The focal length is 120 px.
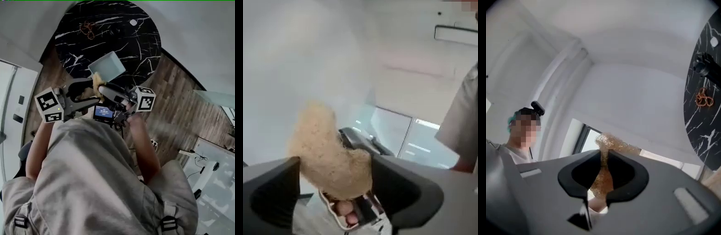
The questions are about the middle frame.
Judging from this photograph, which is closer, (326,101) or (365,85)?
(326,101)

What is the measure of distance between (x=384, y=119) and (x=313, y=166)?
2545 mm

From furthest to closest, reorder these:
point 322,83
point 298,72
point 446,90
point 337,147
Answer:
point 446,90
point 322,83
point 298,72
point 337,147

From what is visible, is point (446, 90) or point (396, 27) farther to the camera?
point (446, 90)

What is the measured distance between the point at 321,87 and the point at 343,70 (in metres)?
0.362

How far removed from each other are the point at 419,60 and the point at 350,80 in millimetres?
1069

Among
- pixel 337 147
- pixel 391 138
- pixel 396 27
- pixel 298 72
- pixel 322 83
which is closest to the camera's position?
pixel 337 147

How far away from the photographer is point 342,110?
1583 mm

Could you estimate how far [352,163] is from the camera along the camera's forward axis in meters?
0.094

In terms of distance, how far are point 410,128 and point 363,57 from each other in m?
1.648

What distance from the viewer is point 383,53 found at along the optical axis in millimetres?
1826

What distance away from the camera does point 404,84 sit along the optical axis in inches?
83.98

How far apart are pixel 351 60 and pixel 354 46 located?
0.190 m

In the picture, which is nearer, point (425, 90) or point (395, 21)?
point (395, 21)

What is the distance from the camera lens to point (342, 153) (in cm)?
9.3

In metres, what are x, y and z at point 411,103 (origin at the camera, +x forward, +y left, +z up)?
(2.203, -0.903, 0.232)

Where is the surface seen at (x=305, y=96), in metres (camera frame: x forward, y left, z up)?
(1.061, 0.499, 0.191)

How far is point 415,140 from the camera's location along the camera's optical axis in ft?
8.318

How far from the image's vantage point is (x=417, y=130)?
2.441 meters

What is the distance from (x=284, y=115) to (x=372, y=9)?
1618mm

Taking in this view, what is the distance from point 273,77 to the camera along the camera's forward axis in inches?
29.71

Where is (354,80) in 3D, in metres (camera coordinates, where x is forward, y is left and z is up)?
(1.584, 0.068, 0.485)

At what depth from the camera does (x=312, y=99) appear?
114.0 cm
